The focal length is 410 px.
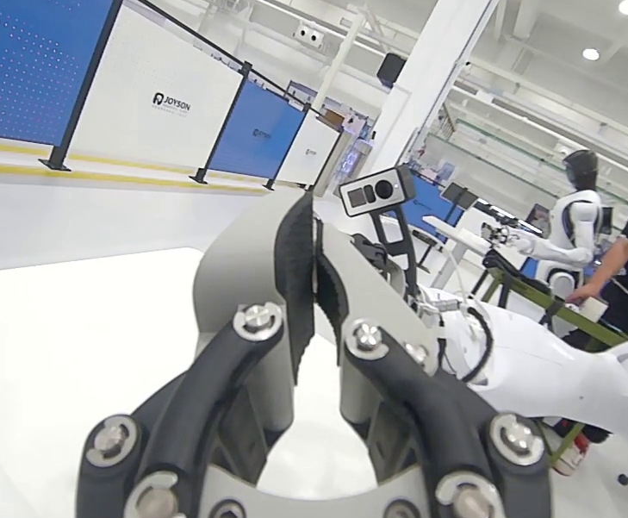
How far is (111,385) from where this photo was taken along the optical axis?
0.47 m

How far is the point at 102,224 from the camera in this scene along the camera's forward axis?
2134mm

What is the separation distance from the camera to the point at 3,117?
2049 millimetres

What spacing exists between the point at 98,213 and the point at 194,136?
54.76 inches

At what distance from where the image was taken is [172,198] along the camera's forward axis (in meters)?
2.98

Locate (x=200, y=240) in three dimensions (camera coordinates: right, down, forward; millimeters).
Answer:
(-723, -122, 2641)

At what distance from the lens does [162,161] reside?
127.44 inches

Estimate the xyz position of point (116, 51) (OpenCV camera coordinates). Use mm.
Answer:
(-1175, -1230, 2368)

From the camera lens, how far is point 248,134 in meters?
3.96

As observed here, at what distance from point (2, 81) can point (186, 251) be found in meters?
1.87

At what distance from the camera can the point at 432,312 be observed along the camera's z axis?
381 millimetres

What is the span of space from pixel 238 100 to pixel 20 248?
2.39 meters

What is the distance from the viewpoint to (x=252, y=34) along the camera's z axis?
6852 millimetres

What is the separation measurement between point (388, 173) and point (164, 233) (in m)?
2.29

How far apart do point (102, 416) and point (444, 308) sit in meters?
0.36

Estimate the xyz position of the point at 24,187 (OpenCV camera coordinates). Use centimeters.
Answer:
(-142.5, -35.0, 200.8)

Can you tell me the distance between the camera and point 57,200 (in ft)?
6.87
